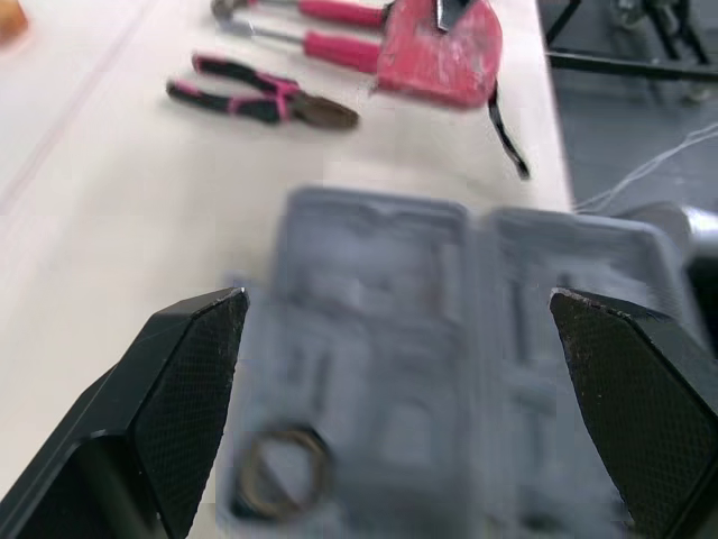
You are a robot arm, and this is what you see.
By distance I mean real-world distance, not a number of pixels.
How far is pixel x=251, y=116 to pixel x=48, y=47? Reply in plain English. Roughly 23.1 cm.
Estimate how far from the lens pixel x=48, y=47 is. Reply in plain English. 40.3 cm.
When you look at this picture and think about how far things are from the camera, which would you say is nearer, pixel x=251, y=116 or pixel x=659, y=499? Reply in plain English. That's pixel x=659, y=499.
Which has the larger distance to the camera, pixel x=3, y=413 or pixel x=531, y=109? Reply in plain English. Pixel x=531, y=109 is deeper.
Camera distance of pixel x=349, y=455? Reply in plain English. It's 21.3 cm away.
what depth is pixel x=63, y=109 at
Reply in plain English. It's about 35.7 cm away.
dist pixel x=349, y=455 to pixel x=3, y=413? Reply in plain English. About 18.0 cm, straight-line.
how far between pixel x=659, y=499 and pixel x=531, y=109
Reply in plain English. They're about 37.3 cm apart.
